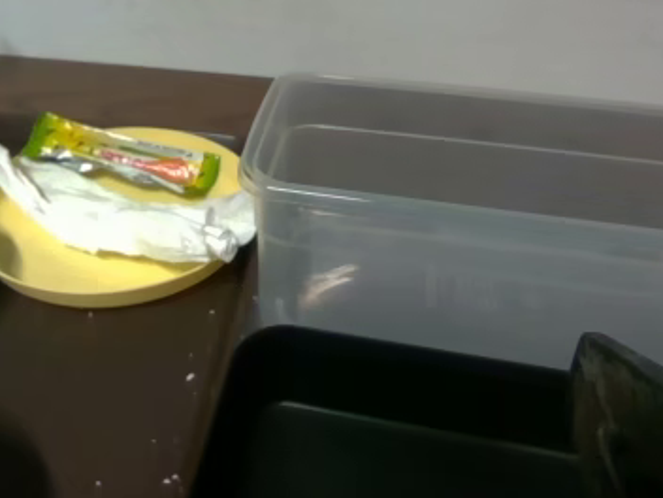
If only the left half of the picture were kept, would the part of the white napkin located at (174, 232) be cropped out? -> no
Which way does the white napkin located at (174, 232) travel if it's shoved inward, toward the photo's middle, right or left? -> right
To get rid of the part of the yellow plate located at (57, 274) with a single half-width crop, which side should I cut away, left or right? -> left
